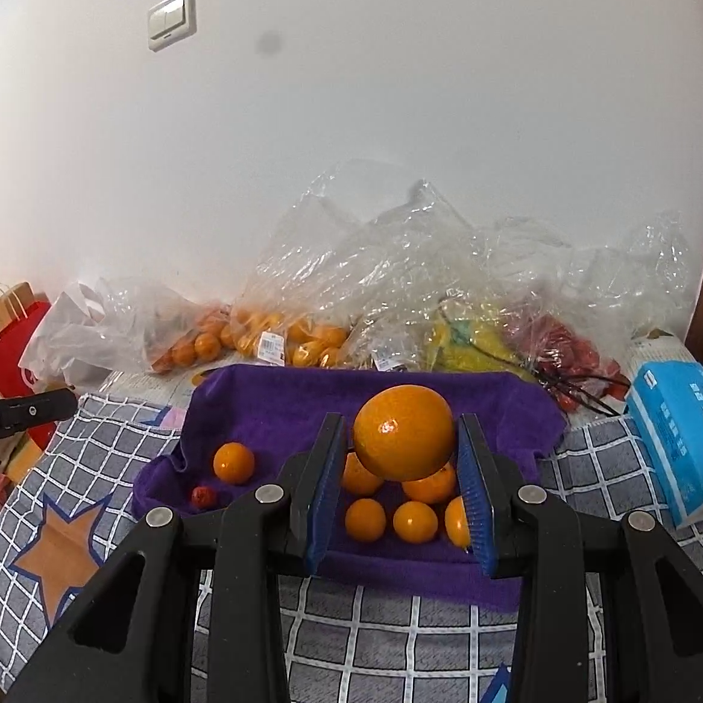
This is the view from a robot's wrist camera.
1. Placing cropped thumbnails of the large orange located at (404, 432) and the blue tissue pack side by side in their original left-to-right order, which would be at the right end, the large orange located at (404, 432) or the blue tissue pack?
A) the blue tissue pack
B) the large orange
A) the blue tissue pack
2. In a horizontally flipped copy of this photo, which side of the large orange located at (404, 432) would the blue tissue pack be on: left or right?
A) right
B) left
B) left
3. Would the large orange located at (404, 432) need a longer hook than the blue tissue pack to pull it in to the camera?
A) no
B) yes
A) no
